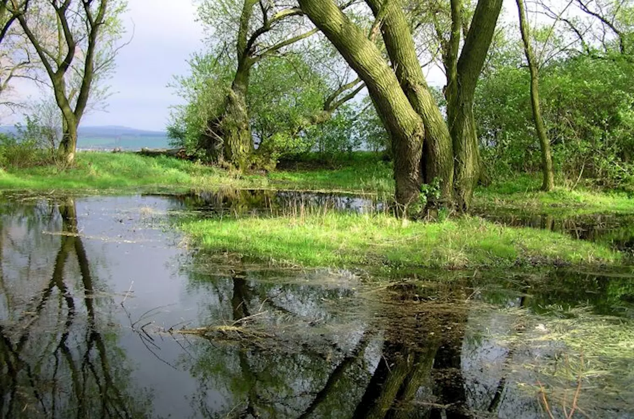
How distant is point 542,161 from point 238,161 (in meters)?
11.4

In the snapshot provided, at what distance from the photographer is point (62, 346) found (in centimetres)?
482

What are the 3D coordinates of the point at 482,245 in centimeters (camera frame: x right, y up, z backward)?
(260, -56, -915)

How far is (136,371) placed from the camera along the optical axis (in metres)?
4.41

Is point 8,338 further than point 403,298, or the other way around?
point 403,298

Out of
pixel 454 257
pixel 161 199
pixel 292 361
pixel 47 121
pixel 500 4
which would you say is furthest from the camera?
pixel 47 121

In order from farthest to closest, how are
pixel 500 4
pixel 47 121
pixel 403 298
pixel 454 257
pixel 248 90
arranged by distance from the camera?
pixel 248 90 > pixel 47 121 > pixel 500 4 > pixel 454 257 > pixel 403 298

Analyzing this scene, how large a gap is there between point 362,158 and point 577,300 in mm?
20591

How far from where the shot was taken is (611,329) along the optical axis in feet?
18.3

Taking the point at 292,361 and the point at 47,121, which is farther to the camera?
the point at 47,121

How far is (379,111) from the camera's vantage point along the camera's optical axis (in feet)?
36.4

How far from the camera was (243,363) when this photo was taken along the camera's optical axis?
4590mm

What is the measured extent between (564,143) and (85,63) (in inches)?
655

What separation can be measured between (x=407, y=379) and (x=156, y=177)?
1785cm

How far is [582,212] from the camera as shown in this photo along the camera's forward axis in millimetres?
14883

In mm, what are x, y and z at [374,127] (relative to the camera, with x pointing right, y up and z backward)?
(2620, 3754, -26734)

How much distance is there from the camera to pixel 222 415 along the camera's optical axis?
149 inches

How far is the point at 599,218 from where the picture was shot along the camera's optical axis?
1400 cm

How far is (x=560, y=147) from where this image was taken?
1875cm

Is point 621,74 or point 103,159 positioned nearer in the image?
point 621,74

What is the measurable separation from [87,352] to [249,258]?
3871 millimetres

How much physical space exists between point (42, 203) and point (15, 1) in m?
8.98

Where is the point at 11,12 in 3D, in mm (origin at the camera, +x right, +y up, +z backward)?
(-9892, 6385, -18891)
